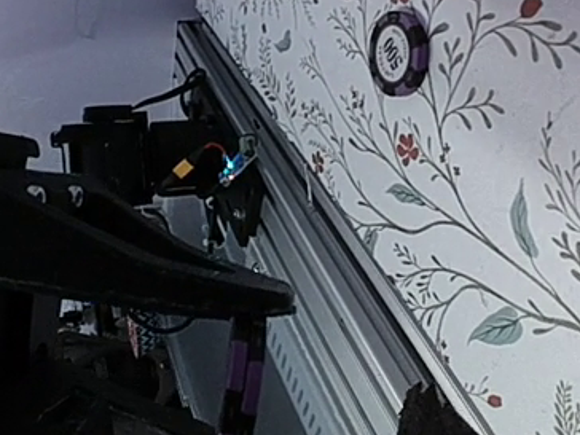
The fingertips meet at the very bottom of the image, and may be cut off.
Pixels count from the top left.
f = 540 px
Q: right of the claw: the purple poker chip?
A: yes
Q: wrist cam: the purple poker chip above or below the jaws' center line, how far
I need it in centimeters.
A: Around 2.9 cm up, I think.
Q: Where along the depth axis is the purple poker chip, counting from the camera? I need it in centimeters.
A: It's about 23.7 cm away.
